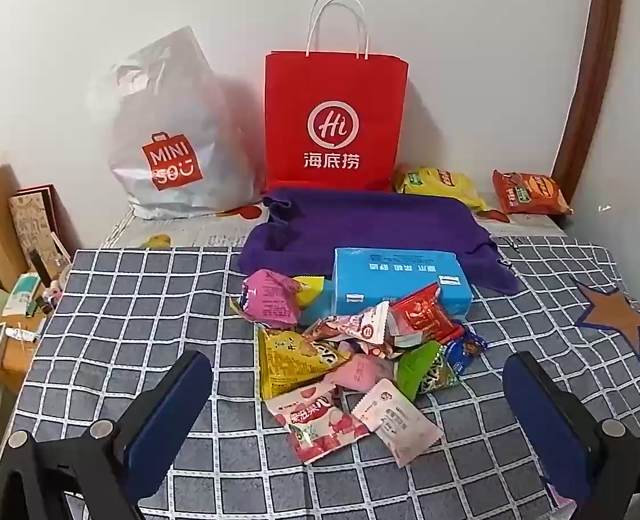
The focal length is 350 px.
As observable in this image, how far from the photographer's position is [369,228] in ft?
1.863

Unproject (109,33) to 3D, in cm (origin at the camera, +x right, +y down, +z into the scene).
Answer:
(-42.7, -43.1, 48.4)

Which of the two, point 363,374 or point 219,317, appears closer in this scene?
point 363,374

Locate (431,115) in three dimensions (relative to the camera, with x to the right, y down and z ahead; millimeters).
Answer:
(222, -296, 646)

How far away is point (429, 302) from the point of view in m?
0.350

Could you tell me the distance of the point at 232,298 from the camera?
0.432m

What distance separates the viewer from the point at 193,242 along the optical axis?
52.9cm

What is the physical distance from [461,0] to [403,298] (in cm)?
57.7

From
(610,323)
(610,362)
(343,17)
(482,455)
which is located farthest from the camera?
(343,17)

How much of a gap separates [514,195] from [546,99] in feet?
0.832

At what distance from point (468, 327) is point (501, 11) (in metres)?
0.615

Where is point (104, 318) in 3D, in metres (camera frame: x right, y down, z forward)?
(-0.279, 0.075, 0.384)

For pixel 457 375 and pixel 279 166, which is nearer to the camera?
pixel 457 375

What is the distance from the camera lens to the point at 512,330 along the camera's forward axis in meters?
0.388

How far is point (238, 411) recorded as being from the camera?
30.0 cm

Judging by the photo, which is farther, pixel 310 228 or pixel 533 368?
pixel 310 228

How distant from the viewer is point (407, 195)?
2.015 ft

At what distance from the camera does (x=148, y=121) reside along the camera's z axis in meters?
0.469

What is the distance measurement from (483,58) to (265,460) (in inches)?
29.61

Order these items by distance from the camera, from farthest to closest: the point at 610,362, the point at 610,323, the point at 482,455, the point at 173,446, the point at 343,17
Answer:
the point at 343,17 > the point at 610,323 > the point at 610,362 > the point at 482,455 > the point at 173,446

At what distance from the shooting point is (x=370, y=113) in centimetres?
53.7

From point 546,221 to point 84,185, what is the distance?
1062mm

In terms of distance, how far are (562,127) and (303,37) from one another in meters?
0.631
